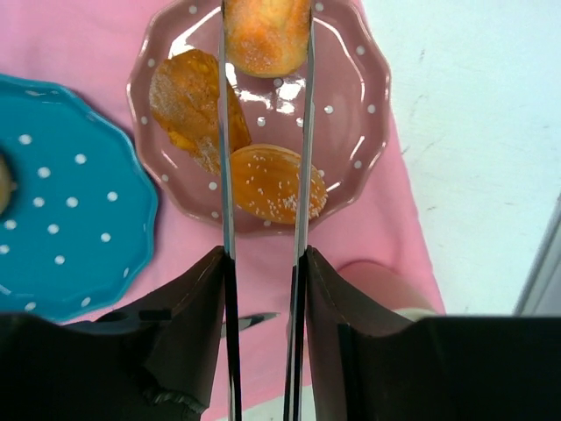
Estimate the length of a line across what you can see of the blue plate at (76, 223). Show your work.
Actual span ≈ 17.7 cm
Opposite edges: (78, 98), (78, 315)
Span in pixels = 315 - 98 = 217 px
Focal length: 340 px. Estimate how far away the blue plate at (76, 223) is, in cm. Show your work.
Depth = focal length * actual span / span in pixels = 340 * 17.7 / 217 = 27.7 cm
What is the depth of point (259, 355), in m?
0.341
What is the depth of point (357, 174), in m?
0.282
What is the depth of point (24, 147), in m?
0.261
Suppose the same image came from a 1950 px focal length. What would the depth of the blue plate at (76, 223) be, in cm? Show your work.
Depth = focal length * actual span / span in pixels = 1950 * 17.7 / 217 = 159.1 cm
